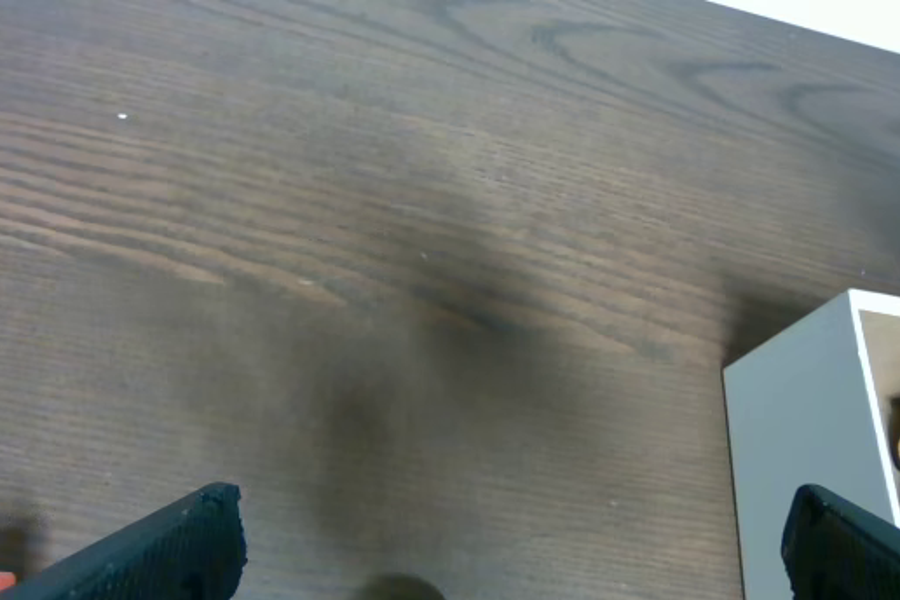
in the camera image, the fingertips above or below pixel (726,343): below
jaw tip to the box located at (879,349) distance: 25.5 cm
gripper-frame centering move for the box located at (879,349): 18.1 cm to the right, then 6.3 cm down
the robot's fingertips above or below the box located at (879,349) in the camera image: below
